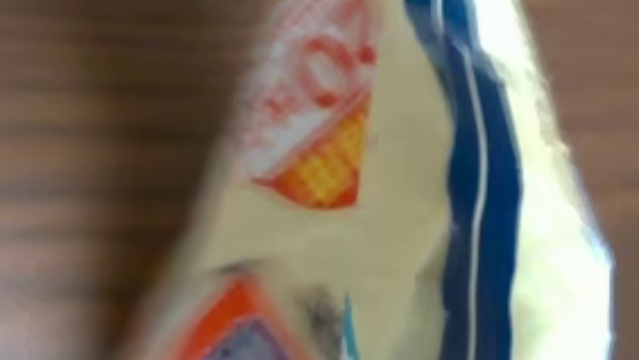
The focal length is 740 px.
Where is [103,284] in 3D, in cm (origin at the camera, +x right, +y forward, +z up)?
(-6.1, 21.2, -3.0)

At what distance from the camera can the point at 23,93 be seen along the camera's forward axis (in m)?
0.198

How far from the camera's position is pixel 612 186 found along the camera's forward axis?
1.066 feet

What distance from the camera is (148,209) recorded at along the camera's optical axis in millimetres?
218

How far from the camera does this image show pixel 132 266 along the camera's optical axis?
8.50 inches

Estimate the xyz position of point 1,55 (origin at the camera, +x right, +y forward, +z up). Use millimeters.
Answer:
(-83, 195, 32)

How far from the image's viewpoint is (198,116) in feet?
0.735

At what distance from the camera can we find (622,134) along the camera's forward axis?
326mm

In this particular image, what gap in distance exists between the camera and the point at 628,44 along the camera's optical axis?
1.066 ft

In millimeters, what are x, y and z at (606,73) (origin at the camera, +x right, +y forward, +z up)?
(126, 318, 47)

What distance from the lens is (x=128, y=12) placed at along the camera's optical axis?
21.2cm

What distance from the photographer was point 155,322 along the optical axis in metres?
0.220
